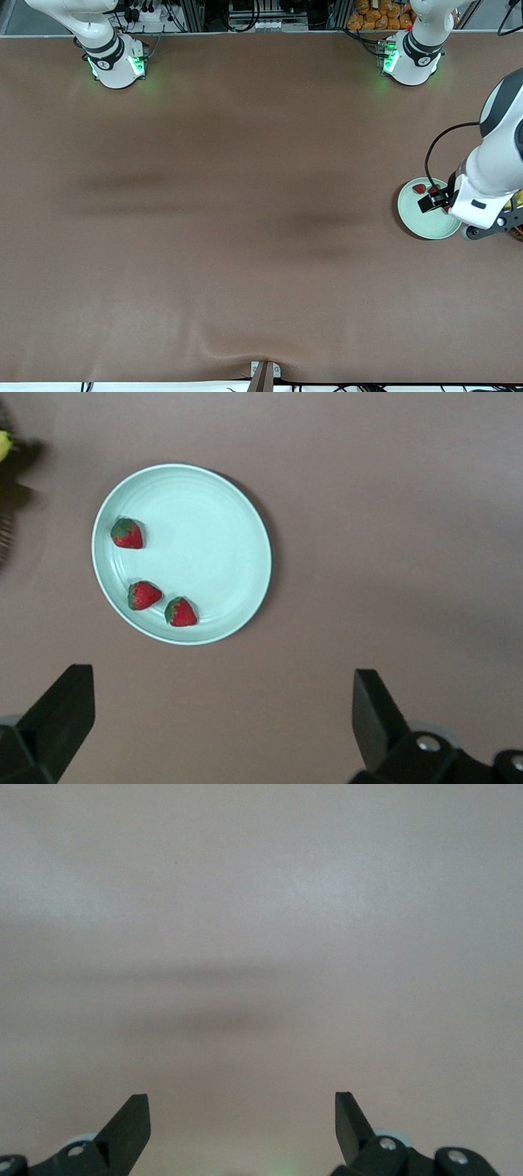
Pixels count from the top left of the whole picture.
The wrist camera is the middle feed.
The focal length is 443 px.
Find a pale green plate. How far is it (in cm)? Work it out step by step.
Location: (221, 516)
Opposite edges: (91, 554), (271, 554)
Size in pixels = 271 - 91 = 180 px
Actual size: about 19.9 cm
Distance from the camera = focal length * actual size / size in pixels = 443 * 19.9 / 180 = 49.0 cm
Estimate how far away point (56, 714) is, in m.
0.121
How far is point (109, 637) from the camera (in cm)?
53.4
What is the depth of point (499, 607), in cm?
44.3
